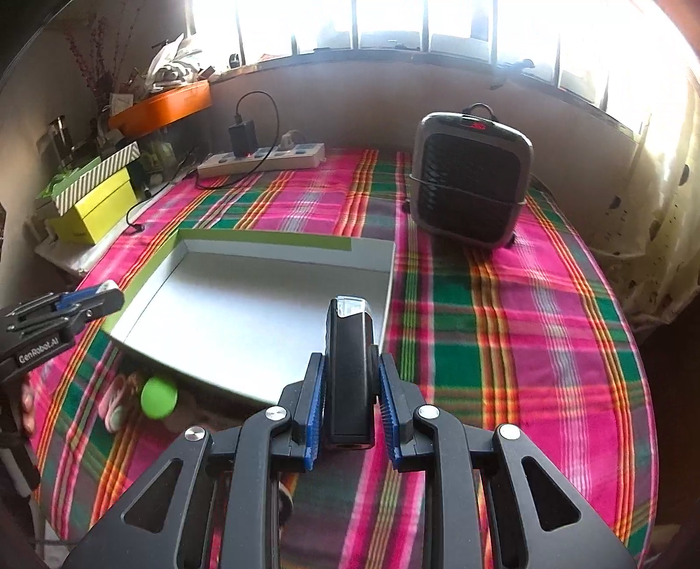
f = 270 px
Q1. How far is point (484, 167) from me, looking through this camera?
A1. ~0.202 m

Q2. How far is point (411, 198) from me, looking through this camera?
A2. ~0.267 m

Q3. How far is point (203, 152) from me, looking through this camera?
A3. ~0.551 m

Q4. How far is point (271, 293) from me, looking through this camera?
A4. ~0.233 m

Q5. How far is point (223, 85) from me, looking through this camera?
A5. ~0.459 m

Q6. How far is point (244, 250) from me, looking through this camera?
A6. ~0.262 m

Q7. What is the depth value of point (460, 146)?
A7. ~0.201 m

